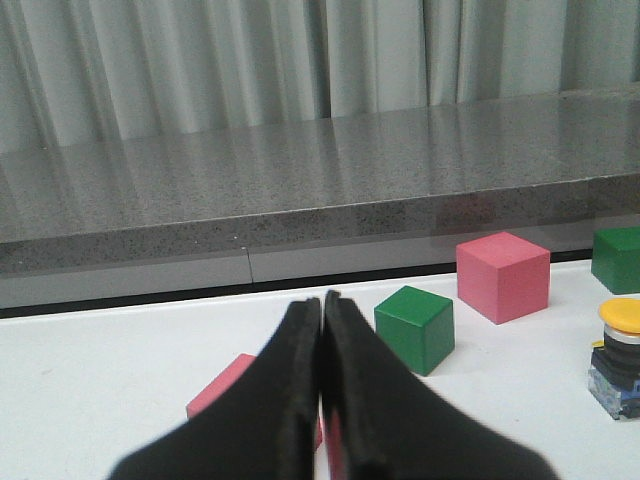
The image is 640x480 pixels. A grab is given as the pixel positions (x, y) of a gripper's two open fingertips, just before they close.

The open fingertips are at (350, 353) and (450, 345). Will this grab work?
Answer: No

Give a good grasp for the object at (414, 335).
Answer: [[403, 367], [456, 318]]

